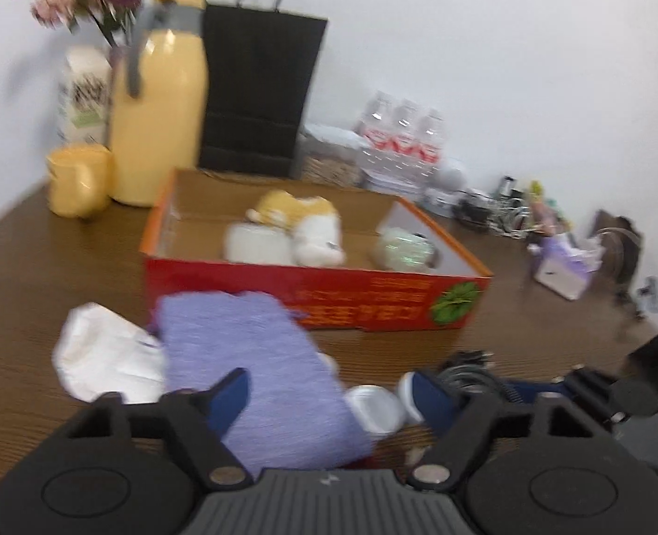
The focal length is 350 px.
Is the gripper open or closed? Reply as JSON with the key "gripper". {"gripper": "open"}
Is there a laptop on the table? No
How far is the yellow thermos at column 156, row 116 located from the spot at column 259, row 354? 36.6 cm
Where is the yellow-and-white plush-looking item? In the open cardboard box
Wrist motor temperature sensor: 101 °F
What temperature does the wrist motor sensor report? The wrist motor sensor reports 101 °F.
